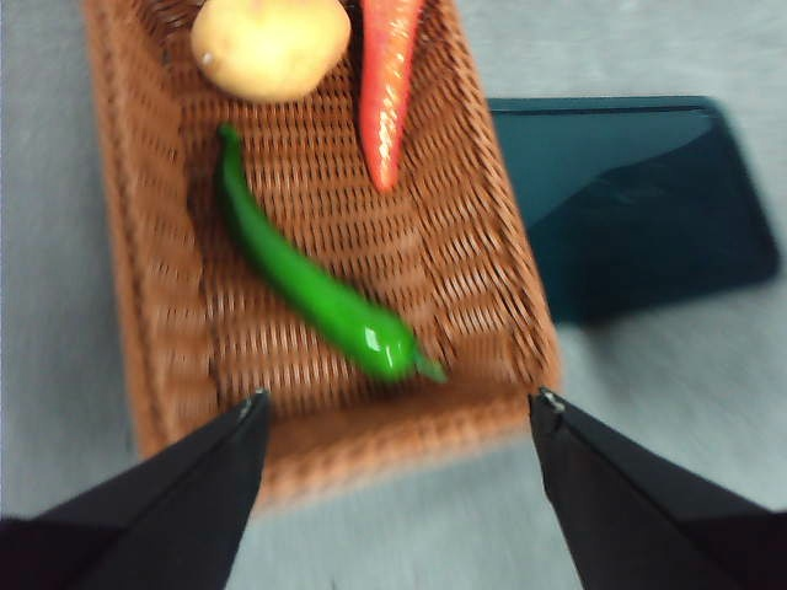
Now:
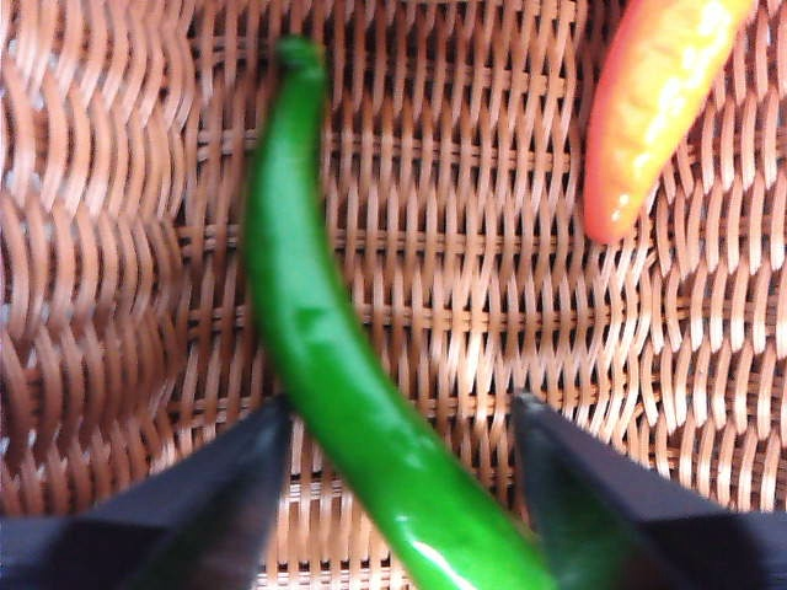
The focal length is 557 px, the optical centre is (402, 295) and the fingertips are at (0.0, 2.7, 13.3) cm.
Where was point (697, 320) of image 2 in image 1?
[432, 214]
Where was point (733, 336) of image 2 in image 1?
[448, 217]
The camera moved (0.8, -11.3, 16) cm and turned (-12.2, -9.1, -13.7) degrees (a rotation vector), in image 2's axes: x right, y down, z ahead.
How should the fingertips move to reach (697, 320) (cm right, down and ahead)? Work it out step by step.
In image 1: (432, 214)
Lens distortion: small
Without the rotation = (432, 214) rotated by (12.2, 9.1, 13.7) degrees = (561, 106)
Disparity in y = 106 - 320 = -214 px
Pixels from centre = 106 - 295 = -189 px
Depth = (focal length * move down - pixels from centre * move ahead) / disparity = (557 * (-11.3) - (-189) * 16) / (-214) = (-6294.1 - (-3024)) / (-214) = -3270.1 / (-214) = 15.3 cm
Right of the camera = (x - centre x) * depth / focal length = (697 - 402) * 15.3 / 557 = 8.1 cm
Down from the camera = (y - centre y) * depth / focal length = (320 - 295) * 15.3 / 557 = 0.7 cm
Offset = (right, down, depth) - fingertips = (8.1, 0.7, 15.3) - (0.0, 2.7, 13.3) = (8.1, -2.0, 2.0) cm
Is that point where the fingertips would close? no
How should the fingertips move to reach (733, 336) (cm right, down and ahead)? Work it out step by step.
In image 1: (448, 217)
Lens distortion: small
Without the rotation = (448, 217) rotated by (12.2, 9.1, 13.7) degrees = (577, 113)
Disparity in y = 113 - 336 = -223 px
Pixels from centre = 113 - 295 = -182 px
Depth = (focal length * move down - pixels from centre * move ahead) / disparity = (557 * (-11.3) - (-182) * 16) / (-223) = (-6294.1 - (-2912)) / (-223) = -3382.1 / (-223) = 15.2 cm
Right of the camera = (x - centre x) * depth / focal length = (733 - 402) * 15.2 / 557 = 9.0 cm
Down from the camera = (y - centre y) * depth / focal length = (336 - 295) * 15.2 / 557 = 1.1 cm
Offset = (right, down, depth) - fingertips = (9.0, 1.1, 15.2) - (0.0, 2.7, 13.3) = (9.0, -1.6, 1.9) cm
Is that point where the fingertips would close? no
